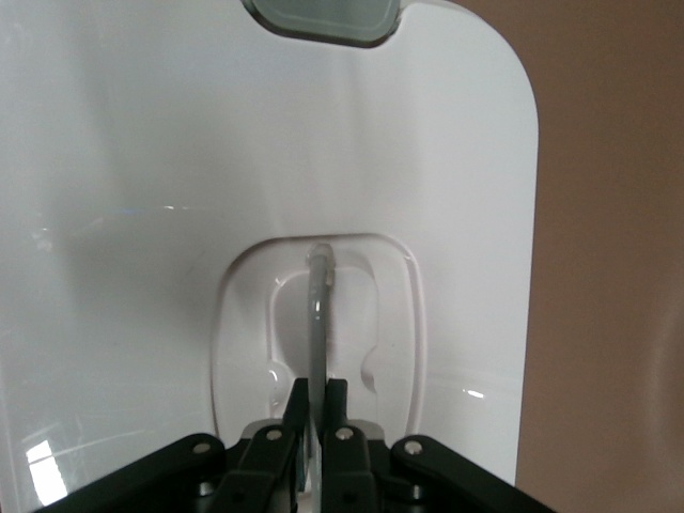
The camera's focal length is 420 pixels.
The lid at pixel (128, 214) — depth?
It's 16.6 centimeters away.
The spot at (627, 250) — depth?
It's 42.8 centimeters away.
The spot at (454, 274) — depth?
It's 20.7 centimeters away.
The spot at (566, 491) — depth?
It's 52.0 centimeters away.
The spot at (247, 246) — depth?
It's 18.3 centimeters away.
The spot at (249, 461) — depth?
It's 10.3 centimeters away.
